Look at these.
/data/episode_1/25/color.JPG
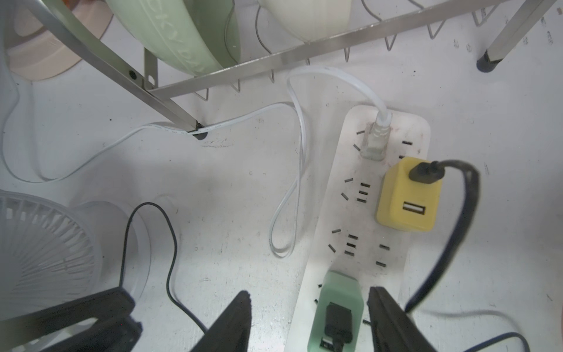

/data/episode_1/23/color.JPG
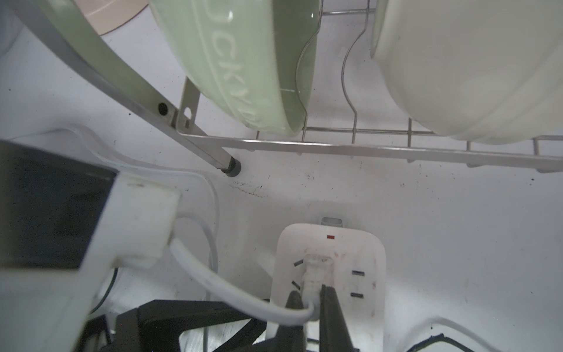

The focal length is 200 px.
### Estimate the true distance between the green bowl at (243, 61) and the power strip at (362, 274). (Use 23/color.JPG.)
13.1cm

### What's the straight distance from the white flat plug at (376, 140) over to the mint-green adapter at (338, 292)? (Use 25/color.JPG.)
12.1cm

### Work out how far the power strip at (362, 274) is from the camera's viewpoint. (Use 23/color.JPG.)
13.0cm

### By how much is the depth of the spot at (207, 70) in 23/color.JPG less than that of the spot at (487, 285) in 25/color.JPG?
8.9cm

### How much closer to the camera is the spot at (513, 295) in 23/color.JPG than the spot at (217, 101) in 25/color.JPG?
10.5cm

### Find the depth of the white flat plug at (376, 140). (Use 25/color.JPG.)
17.4cm

